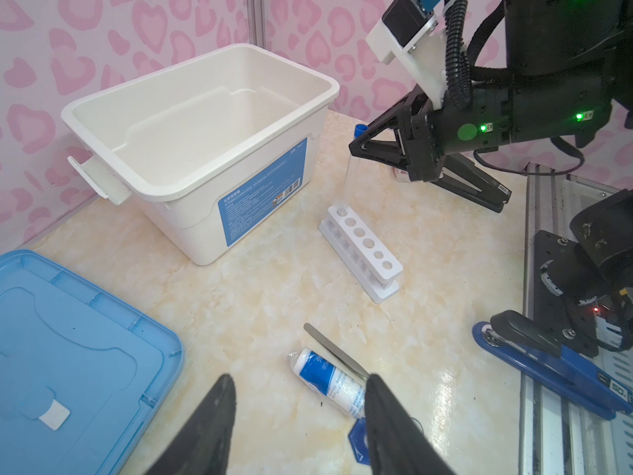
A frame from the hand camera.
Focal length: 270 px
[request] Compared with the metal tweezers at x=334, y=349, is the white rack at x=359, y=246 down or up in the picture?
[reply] Up.
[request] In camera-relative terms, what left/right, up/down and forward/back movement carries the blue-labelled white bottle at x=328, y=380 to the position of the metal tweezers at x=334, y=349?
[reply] Right 13 mm, up 15 mm and forward 44 mm.
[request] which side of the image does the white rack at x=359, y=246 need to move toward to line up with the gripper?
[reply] Left.
